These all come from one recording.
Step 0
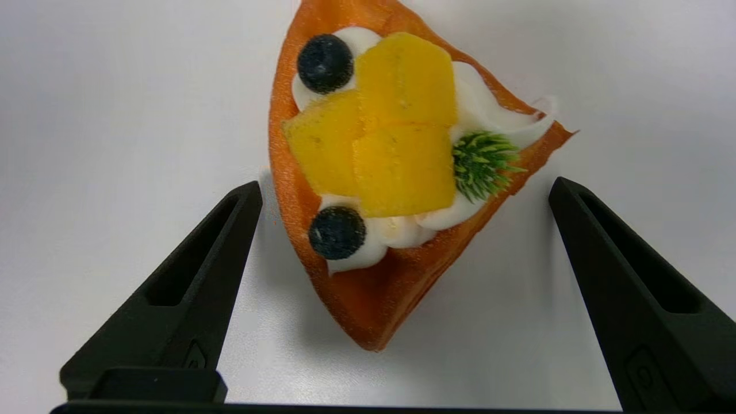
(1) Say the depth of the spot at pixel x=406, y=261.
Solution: 4.4 in
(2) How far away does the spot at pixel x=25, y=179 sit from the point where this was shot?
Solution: 5.9 in
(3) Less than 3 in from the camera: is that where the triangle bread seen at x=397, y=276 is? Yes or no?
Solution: No
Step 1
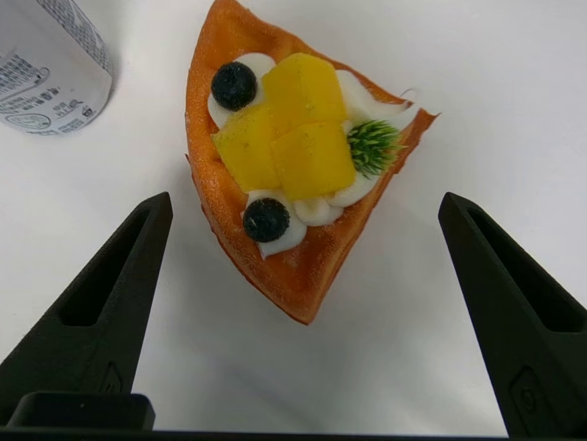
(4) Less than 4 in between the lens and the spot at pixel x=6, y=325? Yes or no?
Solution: No
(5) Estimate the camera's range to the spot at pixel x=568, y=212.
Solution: 7.3 in
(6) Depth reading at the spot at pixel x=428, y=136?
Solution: 7.2 in
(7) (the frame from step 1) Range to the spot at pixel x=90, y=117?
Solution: 6.5 in
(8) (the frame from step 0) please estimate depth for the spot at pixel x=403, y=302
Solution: 4.5 in
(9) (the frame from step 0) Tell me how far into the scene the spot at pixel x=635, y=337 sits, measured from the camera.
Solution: 3.3 in
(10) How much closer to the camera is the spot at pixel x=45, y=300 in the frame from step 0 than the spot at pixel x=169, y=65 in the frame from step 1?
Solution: 1.4 in
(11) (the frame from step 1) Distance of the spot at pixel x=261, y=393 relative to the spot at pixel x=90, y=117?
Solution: 5.4 in
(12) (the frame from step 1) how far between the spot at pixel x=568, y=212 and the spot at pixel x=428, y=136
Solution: 2.8 in
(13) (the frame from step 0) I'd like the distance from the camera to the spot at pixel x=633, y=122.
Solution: 5.6 in
